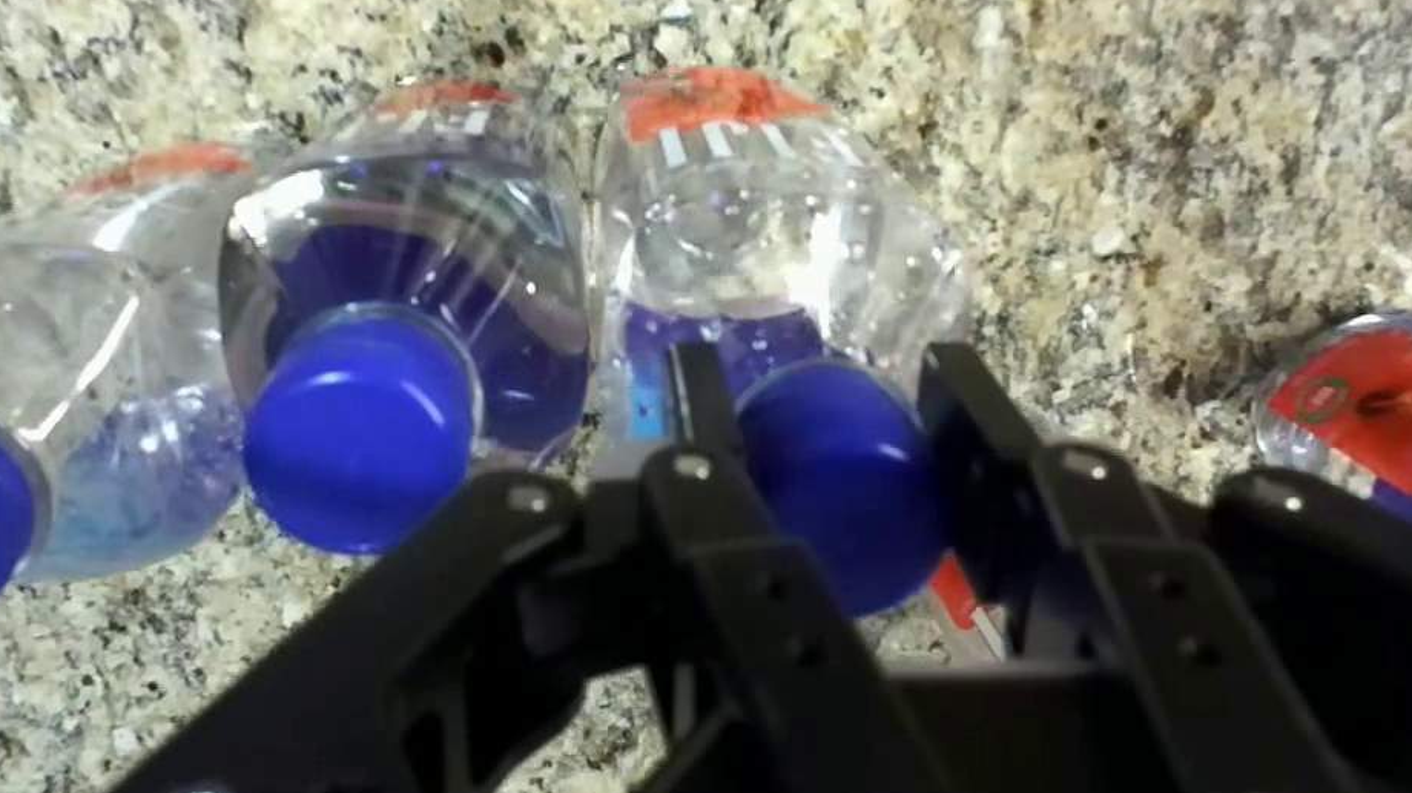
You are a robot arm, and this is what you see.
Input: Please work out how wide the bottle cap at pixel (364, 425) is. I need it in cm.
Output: 2.9
